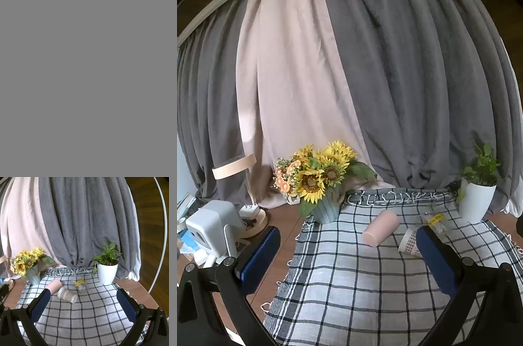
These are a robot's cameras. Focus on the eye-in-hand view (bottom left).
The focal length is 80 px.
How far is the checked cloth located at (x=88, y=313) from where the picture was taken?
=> ~13.1 in
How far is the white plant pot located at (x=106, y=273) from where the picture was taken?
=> ~19.4 in
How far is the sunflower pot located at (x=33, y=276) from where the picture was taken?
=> ~19.6 in
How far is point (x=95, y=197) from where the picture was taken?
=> ~17.9 in
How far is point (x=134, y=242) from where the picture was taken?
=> ~18.1 in
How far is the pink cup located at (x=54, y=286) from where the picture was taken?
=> ~18.2 in
